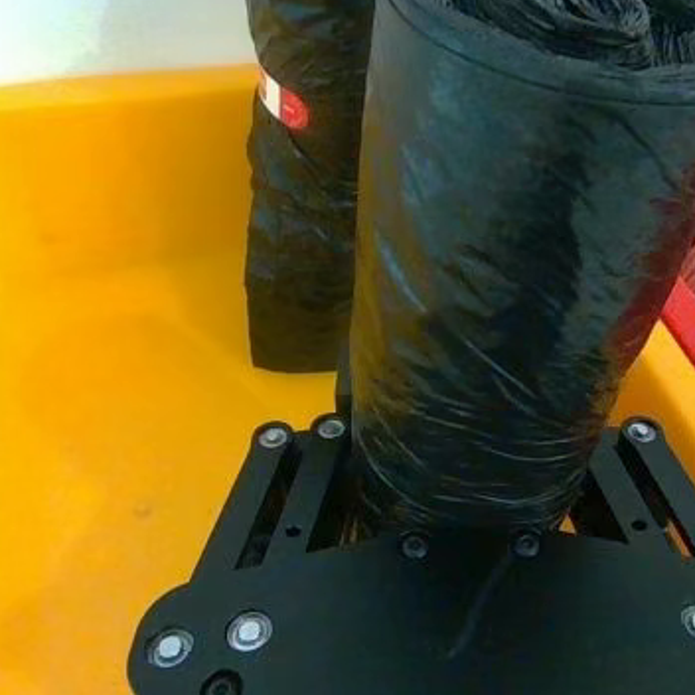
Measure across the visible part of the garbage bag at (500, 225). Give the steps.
True span: about 4.2 cm
Endpoints: (358, 211), (690, 244)
Apparent span = sqrt((690 - 358)^2 + (244 - 211)^2) = 334 px
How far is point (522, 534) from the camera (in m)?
0.116
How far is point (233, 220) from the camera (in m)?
0.281
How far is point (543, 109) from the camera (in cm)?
7.5
